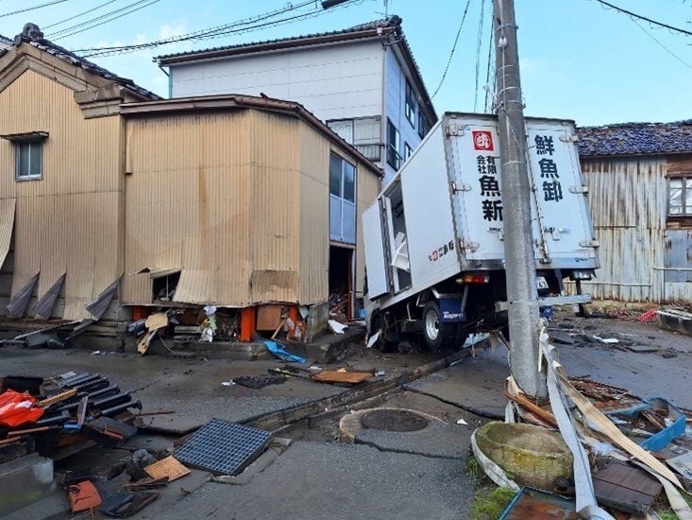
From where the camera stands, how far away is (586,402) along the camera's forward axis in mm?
3820

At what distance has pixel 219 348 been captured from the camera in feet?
29.8

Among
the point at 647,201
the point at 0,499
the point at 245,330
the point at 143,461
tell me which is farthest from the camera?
the point at 647,201

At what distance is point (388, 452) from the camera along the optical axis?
4421mm

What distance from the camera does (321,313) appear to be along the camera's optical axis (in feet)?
34.3

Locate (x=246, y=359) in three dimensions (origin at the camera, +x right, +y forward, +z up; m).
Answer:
(-1.93, 8.90, -1.94)

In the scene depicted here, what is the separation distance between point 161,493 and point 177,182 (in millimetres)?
7323

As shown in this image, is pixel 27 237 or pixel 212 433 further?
pixel 27 237

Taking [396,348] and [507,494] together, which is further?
[396,348]

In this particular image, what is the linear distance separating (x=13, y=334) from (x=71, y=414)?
8.06 m

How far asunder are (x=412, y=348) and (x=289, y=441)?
5383 millimetres

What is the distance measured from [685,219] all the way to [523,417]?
55.5 feet

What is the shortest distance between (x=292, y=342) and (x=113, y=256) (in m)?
4.36

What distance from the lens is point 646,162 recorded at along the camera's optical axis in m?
17.5

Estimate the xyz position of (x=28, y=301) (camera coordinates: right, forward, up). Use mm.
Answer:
(-7269, 10460, -942)

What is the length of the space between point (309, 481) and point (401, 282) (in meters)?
5.51

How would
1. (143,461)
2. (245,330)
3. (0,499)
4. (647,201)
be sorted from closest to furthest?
(0,499) < (143,461) < (245,330) < (647,201)

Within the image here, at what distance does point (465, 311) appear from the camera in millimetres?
7475

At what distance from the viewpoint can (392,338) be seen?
9811 millimetres

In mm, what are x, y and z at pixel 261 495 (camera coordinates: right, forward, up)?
(-673, 3655, -1887)

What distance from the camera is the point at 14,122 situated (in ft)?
35.8

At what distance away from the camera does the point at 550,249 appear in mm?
6439

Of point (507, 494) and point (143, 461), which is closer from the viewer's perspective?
point (507, 494)
